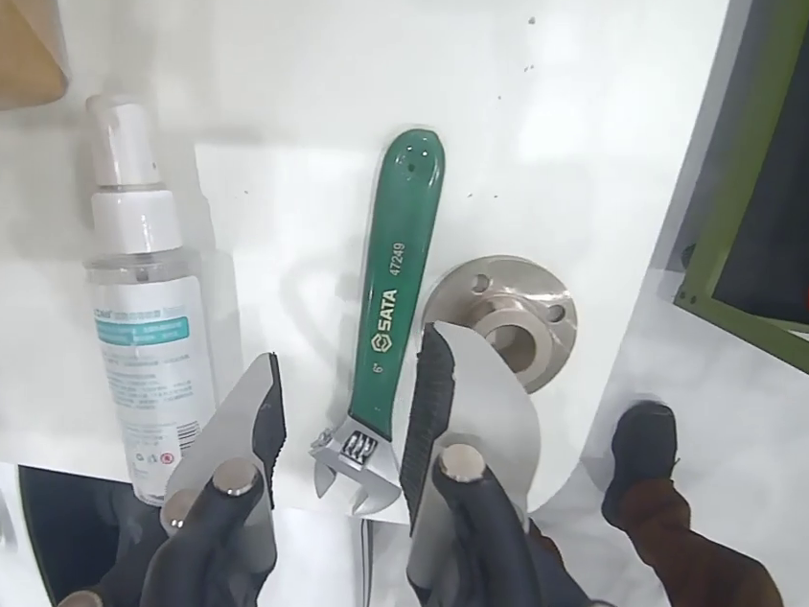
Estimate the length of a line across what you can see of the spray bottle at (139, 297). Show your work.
Physical span ≈ 3.4 cm
Edge pixels: (94, 306), (200, 287)
Span in the image = √((200 - 94)² + (306 - 287)²) = 108 px
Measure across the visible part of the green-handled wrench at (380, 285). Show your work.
Physical span ≈ 13.5 cm
Edge pixels: (354, 479), (402, 133)
Span in the image = √((402 - 354)² + (479 - 133)²) = 349 px
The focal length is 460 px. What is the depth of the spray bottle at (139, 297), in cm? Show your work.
Depth = focal length · physical span / span in the image = 460 · 3.4 / 108 = 14.5 cm
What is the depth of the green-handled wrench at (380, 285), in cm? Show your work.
Depth = focal length · physical span / span in the image = 460 · 13.5 / 349 = 17.8 cm
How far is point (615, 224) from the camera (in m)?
0.156
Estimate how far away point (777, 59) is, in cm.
51.6
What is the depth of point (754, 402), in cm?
82.9
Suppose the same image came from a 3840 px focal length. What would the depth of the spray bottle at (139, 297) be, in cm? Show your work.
Depth = focal length · physical span / span in the image = 3840 · 3.4 / 108 = 120.9 cm
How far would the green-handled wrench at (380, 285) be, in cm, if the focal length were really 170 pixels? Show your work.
Depth = focal length · physical span / span in the image = 170 · 13.5 / 349 = 6.6 cm
